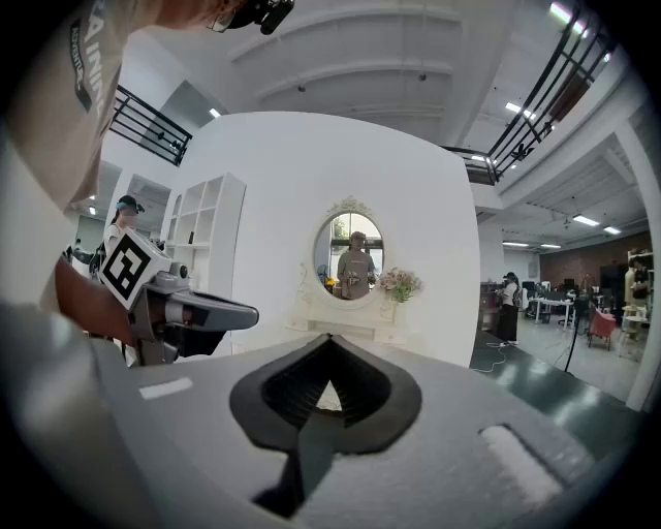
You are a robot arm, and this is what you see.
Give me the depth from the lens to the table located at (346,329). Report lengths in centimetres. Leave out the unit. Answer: 88.5
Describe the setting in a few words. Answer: A large indoor studio or workspace
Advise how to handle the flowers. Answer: Grip them gently by the stems or their container so the petals aren't crushed.
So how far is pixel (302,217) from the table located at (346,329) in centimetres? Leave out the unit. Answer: 80.1
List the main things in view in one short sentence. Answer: There is an oval mirror, a bunch of flowers, a white shelving unit, black railings, a red chair, a handheld gripper with a black-and-white marker, and several people.
